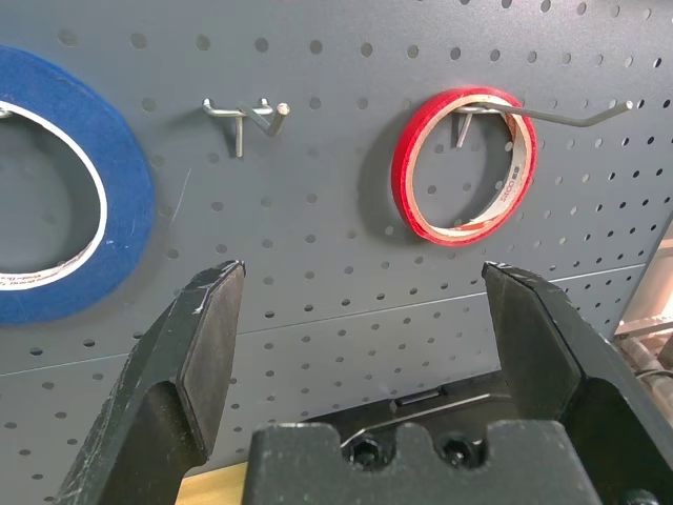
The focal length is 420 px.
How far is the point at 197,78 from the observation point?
7.16 inches

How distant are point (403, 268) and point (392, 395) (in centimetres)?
11.5

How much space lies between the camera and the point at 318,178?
0.221 metres

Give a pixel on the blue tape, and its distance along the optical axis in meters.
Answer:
[62, 226], 0.190 meters

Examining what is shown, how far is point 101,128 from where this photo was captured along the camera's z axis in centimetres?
17.0

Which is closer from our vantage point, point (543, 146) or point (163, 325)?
point (163, 325)

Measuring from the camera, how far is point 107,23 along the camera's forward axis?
0.163 metres

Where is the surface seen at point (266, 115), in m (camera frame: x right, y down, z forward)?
(-0.031, -0.065, 0.199)

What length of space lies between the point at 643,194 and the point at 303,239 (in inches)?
10.49

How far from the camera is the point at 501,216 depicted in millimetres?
257

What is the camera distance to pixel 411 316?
292 mm

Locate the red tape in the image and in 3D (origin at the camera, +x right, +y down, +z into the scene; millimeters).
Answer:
(465, 169), at (81, -49, 251)

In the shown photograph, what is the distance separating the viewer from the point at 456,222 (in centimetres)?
26.5

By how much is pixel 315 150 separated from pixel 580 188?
7.77 inches

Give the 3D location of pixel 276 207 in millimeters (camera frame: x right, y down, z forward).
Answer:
(-29, -23, 222)

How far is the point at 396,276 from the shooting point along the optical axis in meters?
0.271

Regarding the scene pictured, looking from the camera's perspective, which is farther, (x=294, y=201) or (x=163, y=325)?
(x=294, y=201)

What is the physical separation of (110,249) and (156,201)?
30 mm

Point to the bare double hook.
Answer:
[240,113]

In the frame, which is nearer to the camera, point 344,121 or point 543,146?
point 344,121
